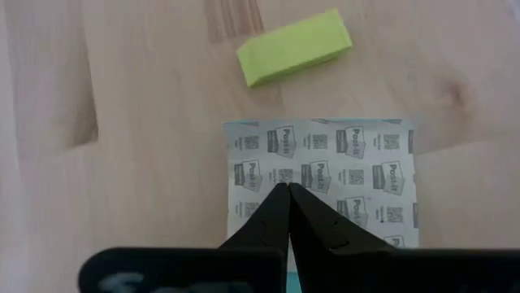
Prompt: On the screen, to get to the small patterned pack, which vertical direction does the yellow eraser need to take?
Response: down

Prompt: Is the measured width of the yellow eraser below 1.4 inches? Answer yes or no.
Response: yes

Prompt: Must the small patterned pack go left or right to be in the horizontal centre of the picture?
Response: left

